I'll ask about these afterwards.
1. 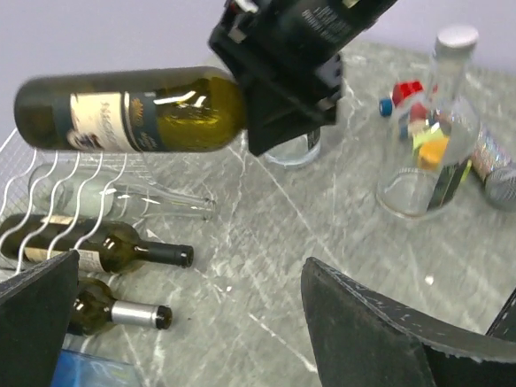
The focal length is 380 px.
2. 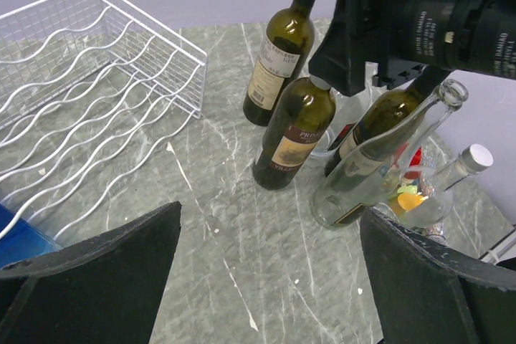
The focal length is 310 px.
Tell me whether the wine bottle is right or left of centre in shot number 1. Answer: left
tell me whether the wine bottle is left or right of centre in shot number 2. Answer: right
